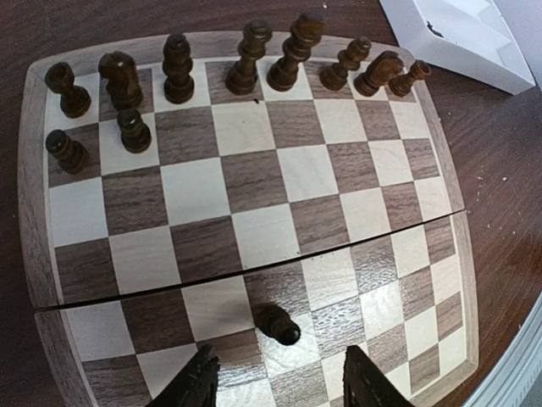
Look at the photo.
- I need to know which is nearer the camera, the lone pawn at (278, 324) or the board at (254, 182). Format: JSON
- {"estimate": "lone pawn"}
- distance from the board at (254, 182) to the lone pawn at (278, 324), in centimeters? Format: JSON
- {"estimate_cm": 7.0}
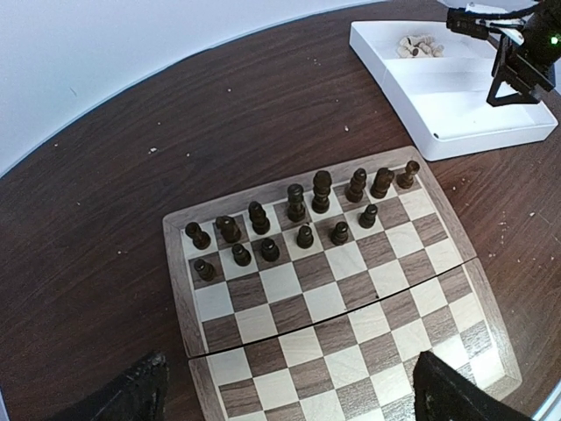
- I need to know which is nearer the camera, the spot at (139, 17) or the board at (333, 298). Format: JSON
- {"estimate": "board at (333, 298)"}
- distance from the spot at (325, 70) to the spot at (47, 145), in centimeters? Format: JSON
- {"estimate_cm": 48.3}
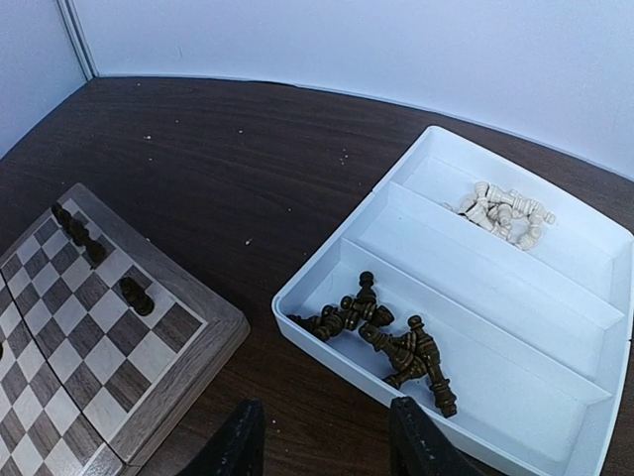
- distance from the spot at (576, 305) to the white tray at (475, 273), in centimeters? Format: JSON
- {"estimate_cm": 10.7}
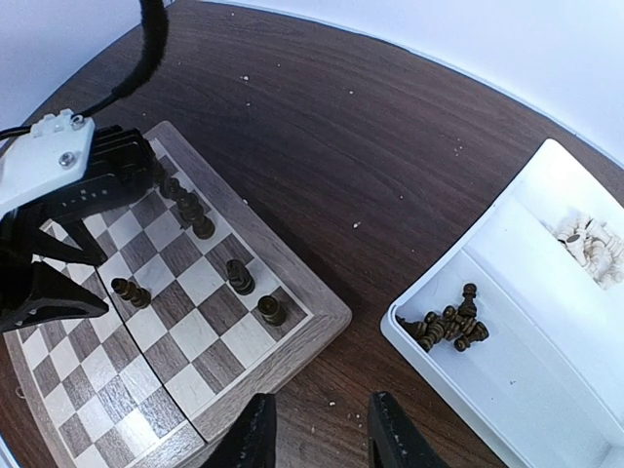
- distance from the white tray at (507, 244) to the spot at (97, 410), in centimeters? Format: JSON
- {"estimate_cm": 38.4}
